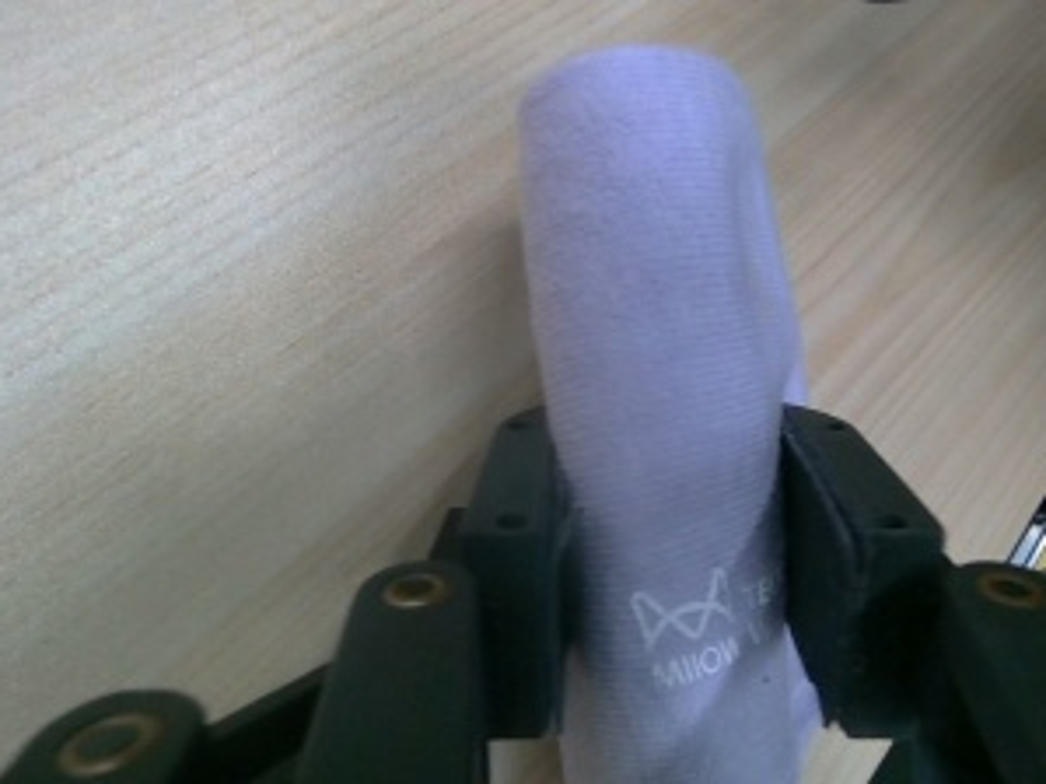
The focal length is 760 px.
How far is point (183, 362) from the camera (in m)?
0.090
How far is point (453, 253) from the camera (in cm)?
10.8
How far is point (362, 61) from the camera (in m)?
0.101
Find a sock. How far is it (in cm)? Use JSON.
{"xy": [662, 302], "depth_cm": 7.2}
